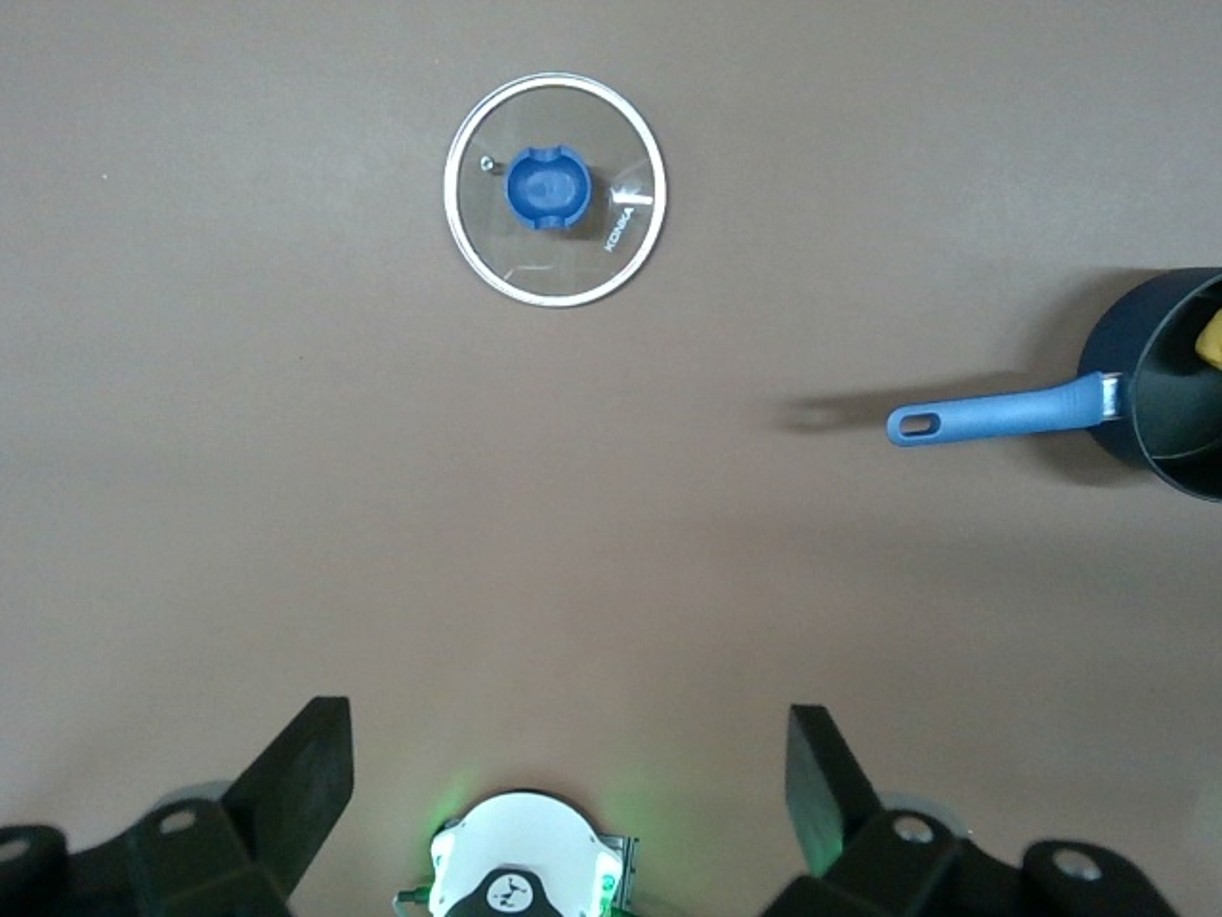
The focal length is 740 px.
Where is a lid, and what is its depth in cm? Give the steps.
Pixel: (556, 191)
Endpoints: (555, 73), (555, 306)
Size in the image = 306 - 73 = 233 px
Actual size: about 17.2 cm
Depth = focal length * actual size / size in the image = 740 * 17.2 / 233 = 54.6 cm
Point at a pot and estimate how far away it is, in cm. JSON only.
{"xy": [1169, 388], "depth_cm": 58.6}
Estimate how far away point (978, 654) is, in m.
0.660
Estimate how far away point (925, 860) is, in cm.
9.8
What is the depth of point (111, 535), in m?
0.669
